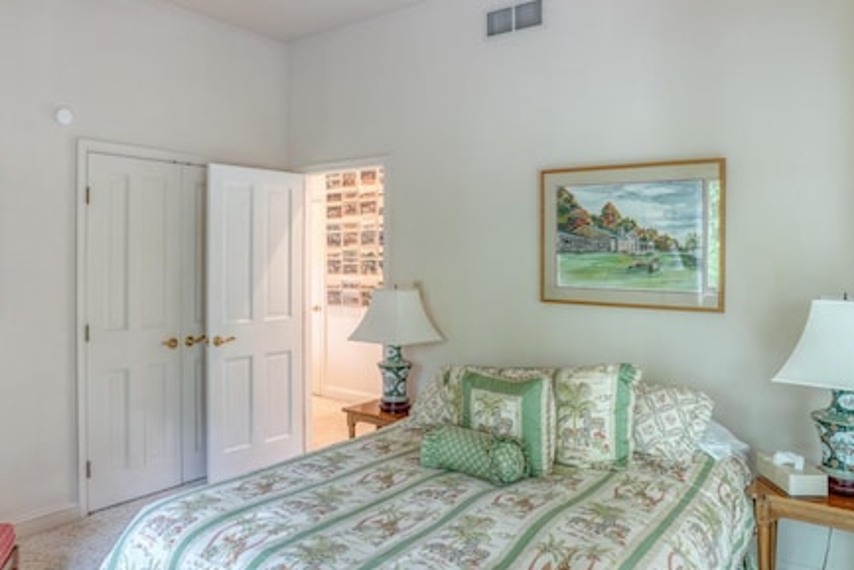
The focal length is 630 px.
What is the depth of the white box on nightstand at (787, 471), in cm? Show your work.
Edges: (759, 452), (825, 496)
Real span: about 28.5 cm
Span in the image = sqrt((825 - 759)^2 + (496 - 452)^2) = 79 px
Distance from the camera = focal length * real span / span in the image = 630 * 28.5 / 79 = 227.3 cm
